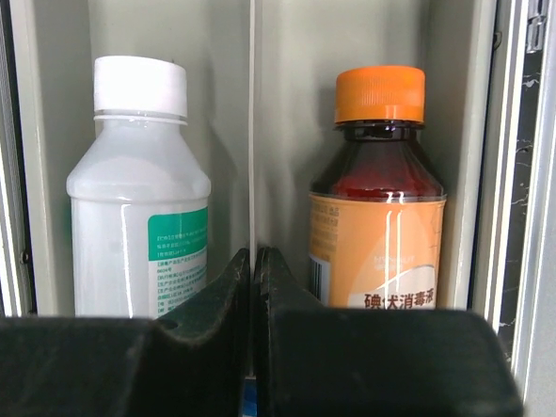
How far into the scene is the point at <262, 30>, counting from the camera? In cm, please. 13.6
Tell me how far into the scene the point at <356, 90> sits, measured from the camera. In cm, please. 11.2
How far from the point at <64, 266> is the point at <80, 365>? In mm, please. 108
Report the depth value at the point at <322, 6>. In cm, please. 13.6
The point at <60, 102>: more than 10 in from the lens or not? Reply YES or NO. NO.
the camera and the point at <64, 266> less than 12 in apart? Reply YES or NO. YES.
